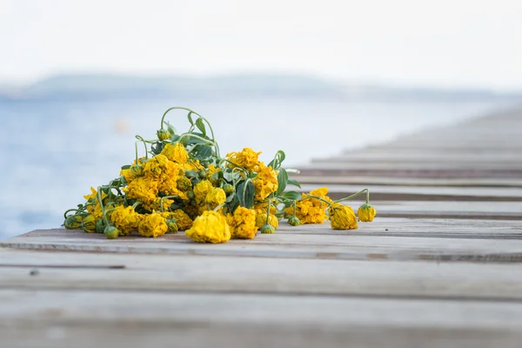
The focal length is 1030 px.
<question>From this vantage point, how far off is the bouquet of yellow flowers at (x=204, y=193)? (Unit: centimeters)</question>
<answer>110.2 cm</answer>
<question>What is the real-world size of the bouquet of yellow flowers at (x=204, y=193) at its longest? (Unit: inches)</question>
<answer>13.0 in</answer>
